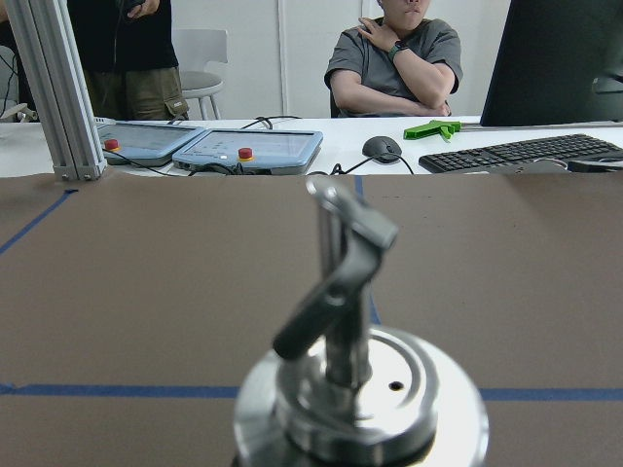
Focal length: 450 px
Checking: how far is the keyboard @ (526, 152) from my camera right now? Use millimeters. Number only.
967
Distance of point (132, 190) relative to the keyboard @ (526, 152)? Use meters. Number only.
0.794
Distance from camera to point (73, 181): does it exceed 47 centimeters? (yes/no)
Yes.
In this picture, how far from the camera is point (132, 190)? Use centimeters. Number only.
63.0
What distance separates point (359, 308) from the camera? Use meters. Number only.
0.186
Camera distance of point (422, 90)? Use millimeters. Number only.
1421
